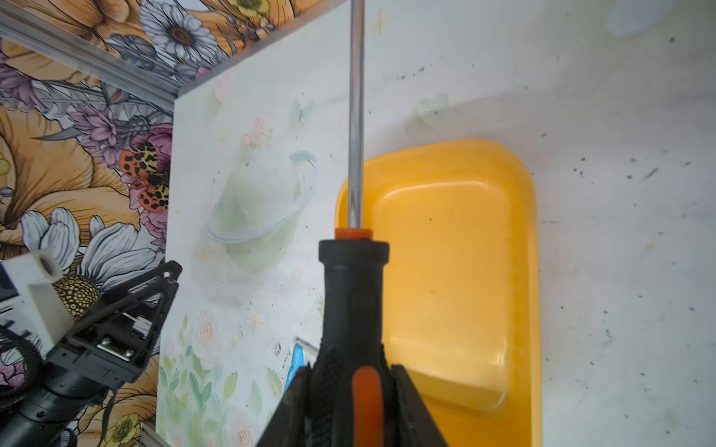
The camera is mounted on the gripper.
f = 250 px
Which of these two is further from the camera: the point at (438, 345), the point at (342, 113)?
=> The point at (342, 113).
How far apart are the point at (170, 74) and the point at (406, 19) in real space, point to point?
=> Approximately 56 centimeters.
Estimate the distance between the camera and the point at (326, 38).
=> Approximately 36 centimeters.
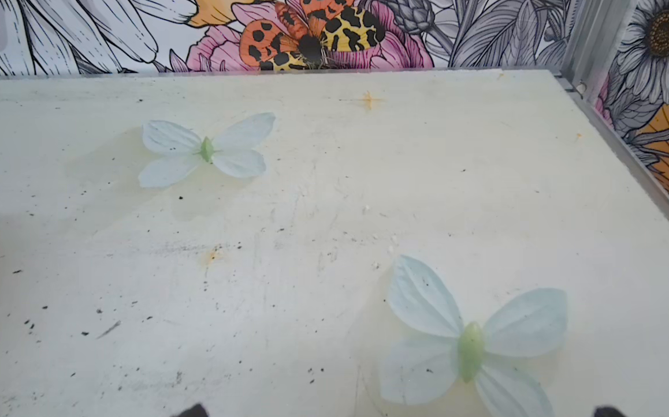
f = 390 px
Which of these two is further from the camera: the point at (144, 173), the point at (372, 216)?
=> The point at (144, 173).
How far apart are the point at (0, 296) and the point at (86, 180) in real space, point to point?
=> Approximately 9 centimeters.
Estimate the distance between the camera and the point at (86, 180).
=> Approximately 31 centimeters.
